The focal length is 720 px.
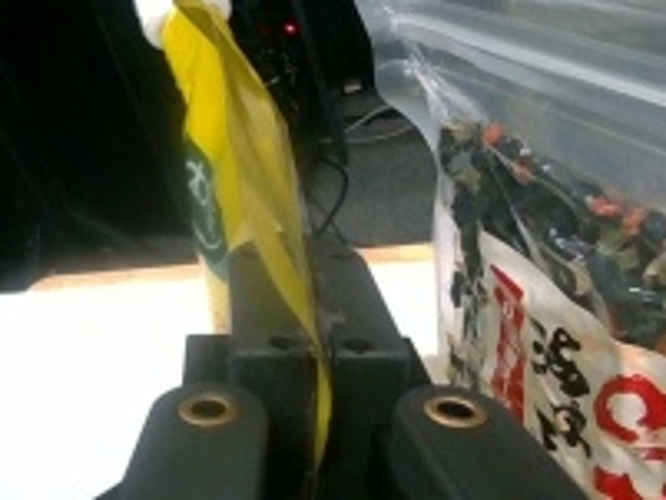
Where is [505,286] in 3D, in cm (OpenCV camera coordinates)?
(4.1, 0.9, 18.2)

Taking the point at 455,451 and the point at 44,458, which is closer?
the point at 455,451

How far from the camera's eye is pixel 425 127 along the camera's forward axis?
20.8 centimetres

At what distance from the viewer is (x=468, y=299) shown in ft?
0.691

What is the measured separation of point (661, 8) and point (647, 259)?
45 millimetres

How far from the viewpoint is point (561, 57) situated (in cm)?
14.7

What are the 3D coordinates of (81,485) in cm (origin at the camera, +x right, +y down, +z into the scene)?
(-14.3, 13.4, 39.0)

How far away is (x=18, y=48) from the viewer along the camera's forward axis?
4.533 ft

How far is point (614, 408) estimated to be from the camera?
6.33 inches

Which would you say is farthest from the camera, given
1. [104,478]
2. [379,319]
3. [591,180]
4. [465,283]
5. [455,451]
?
[104,478]

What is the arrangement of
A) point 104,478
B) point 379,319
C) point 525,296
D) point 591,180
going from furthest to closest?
point 104,478 > point 525,296 > point 591,180 > point 379,319

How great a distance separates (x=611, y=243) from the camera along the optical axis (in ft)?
0.486

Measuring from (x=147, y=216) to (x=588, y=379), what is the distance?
61.13 inches

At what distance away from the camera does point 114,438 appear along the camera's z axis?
1.362 feet

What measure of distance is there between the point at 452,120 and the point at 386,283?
29.0 centimetres

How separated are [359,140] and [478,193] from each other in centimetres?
191.3

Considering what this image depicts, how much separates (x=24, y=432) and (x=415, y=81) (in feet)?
1.203

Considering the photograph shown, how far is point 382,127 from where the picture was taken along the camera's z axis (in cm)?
211.3

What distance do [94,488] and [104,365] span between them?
10.7cm

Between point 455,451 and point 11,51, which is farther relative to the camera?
point 11,51

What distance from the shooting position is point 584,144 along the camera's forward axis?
0.150m

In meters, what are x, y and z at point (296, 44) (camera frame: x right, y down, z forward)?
(-0.096, -0.507, 1.798)
